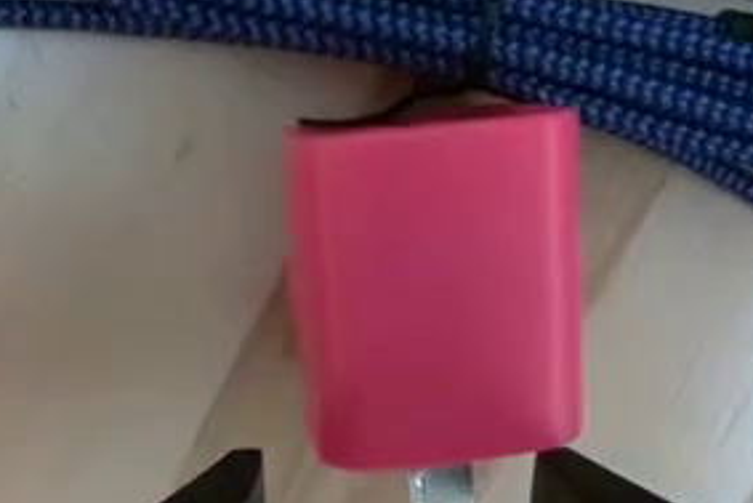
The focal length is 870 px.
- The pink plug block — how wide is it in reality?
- 3.3cm
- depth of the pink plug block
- 9.3cm
